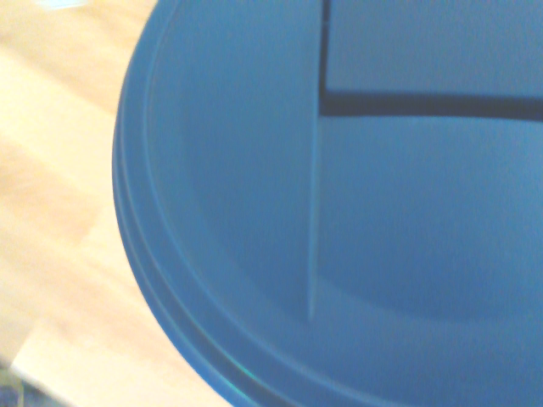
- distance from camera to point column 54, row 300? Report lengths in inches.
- About 16.0 in from the camera.
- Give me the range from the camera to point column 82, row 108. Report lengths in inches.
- I'd estimate 16.3 in.
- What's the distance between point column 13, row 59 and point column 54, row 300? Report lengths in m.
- roughly 0.197 m
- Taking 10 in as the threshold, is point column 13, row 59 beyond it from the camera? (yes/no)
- Yes.
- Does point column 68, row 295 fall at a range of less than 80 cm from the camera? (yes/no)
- Yes.
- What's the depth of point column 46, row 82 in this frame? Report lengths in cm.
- Roughly 41.8 cm from the viewpoint.
